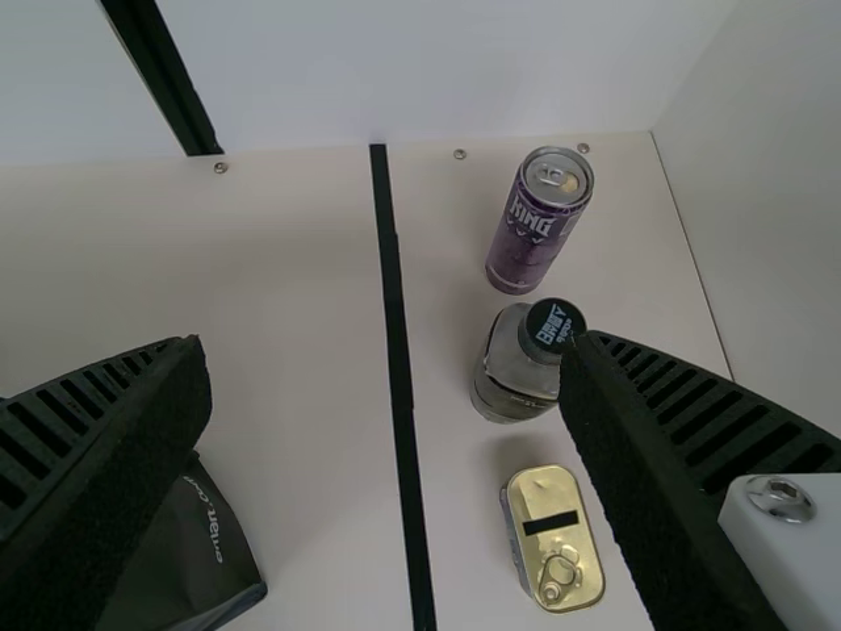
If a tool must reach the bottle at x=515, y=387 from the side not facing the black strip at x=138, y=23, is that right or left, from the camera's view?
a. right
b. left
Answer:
a.
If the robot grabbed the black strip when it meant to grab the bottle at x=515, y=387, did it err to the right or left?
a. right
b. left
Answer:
b.
